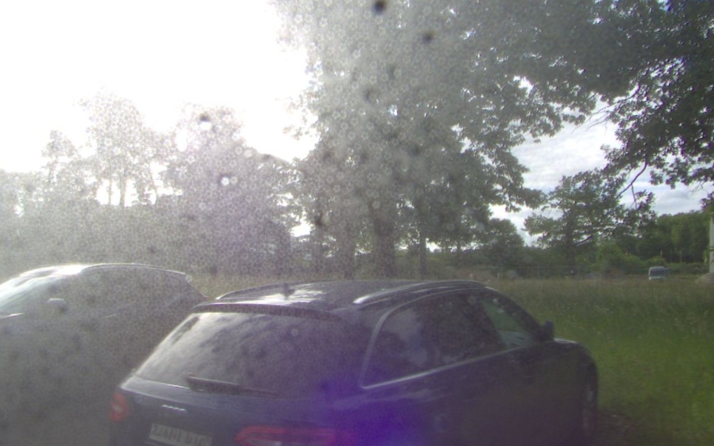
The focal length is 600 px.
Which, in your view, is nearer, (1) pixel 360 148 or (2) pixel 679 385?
(2) pixel 679 385

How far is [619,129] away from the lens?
71.9 ft

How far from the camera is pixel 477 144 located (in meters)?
29.5

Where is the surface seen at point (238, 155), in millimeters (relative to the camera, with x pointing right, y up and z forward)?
(-11697, 6366, 58130)

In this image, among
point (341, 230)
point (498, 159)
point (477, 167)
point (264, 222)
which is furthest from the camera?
point (264, 222)

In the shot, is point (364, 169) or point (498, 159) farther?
point (498, 159)

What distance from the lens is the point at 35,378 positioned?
220 inches

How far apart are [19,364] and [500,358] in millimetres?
4829

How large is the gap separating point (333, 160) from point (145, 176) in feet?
146

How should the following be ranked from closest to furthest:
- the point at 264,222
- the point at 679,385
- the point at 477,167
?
the point at 679,385 → the point at 477,167 → the point at 264,222

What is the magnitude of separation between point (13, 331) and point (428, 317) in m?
4.41

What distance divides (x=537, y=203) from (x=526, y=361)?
26968 mm

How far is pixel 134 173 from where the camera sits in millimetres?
63347

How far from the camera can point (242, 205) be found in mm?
61054

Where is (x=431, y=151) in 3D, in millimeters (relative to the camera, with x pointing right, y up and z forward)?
(4183, 3973, 36225)

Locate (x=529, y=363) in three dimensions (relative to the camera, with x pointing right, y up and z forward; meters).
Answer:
(1.11, -0.88, 4.00)

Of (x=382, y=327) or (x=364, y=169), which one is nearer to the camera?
(x=382, y=327)

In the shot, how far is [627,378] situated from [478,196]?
26.4 metres

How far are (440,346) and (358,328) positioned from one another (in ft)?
2.01

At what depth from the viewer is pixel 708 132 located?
19655mm

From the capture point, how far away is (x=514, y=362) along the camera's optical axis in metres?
3.78

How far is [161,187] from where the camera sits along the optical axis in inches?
2898

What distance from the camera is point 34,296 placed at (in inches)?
261
